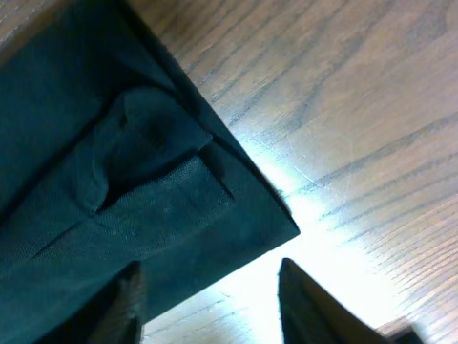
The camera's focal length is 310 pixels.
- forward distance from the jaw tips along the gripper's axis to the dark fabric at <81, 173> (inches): 2.6
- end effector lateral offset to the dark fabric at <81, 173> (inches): left: 2.5
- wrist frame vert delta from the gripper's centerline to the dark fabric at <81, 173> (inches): up: 0.3
